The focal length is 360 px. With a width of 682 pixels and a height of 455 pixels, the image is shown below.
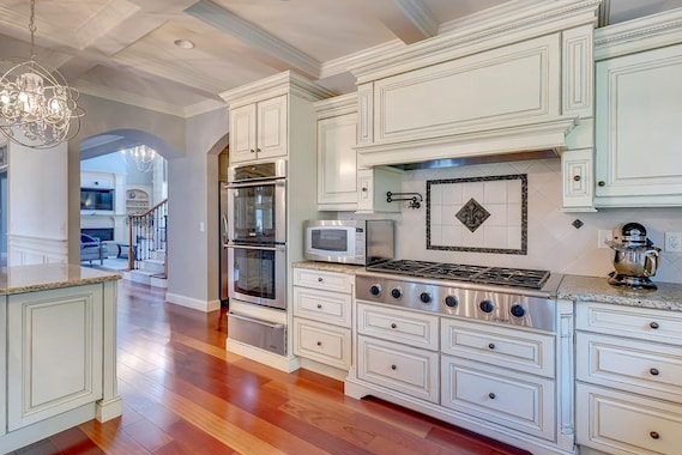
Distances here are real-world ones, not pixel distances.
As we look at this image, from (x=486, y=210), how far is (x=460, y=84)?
0.93 metres

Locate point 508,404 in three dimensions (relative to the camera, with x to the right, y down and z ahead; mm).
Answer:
(926, 975, 1967)

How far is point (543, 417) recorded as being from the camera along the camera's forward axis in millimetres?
1864

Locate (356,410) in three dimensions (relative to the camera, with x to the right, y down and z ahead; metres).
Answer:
(0.10, 1.22, 2.40)

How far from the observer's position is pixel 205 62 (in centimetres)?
346

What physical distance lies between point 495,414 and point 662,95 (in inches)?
76.7

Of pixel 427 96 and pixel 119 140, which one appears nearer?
pixel 427 96

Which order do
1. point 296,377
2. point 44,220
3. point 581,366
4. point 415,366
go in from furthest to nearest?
point 44,220
point 296,377
point 415,366
point 581,366

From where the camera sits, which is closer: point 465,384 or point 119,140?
point 465,384

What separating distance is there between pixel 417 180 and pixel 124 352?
3145 mm

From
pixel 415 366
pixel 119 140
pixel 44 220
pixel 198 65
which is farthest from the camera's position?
pixel 119 140

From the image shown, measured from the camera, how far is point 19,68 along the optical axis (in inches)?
145

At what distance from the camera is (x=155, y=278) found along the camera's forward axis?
6.48 meters

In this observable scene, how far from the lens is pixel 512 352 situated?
76.8 inches

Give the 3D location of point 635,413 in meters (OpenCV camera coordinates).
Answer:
(1.40, 0.88, 1.68)

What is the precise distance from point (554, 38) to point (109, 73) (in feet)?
13.7

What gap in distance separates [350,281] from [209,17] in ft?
7.09

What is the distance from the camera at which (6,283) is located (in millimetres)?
1953

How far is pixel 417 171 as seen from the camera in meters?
3.01

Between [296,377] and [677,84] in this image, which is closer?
[677,84]

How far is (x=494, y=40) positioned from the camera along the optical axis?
84.8 inches

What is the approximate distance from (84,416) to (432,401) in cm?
215

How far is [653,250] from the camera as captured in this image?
1870mm
